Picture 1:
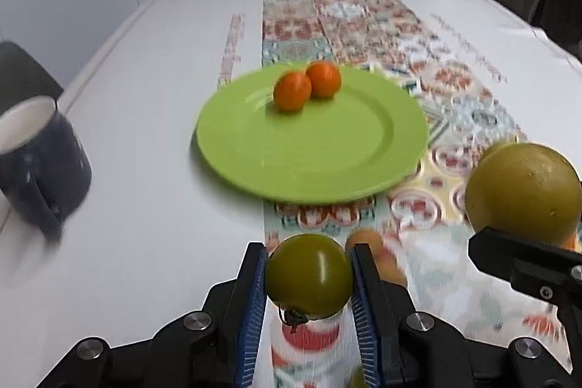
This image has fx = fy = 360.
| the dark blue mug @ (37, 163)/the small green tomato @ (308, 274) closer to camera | the small green tomato |
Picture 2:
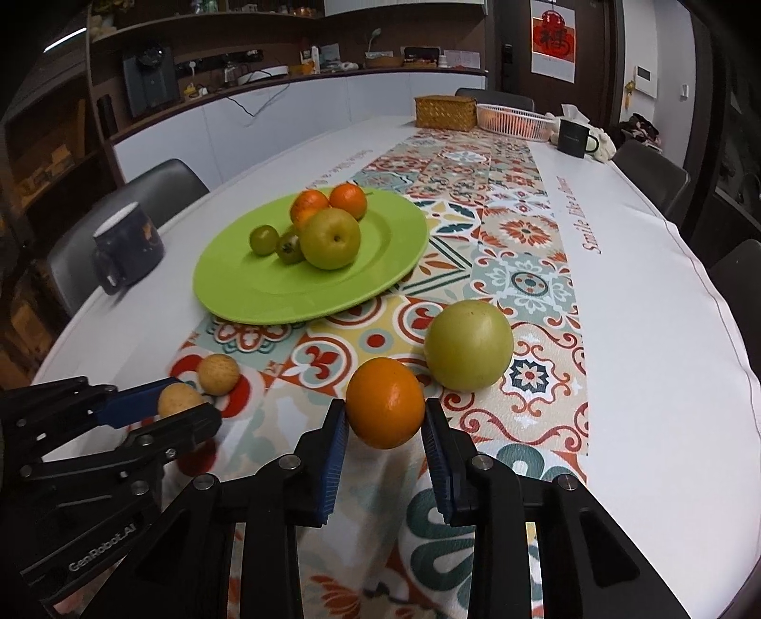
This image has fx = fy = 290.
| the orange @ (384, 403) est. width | 3.1 cm |
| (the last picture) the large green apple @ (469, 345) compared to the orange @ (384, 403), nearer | the orange |
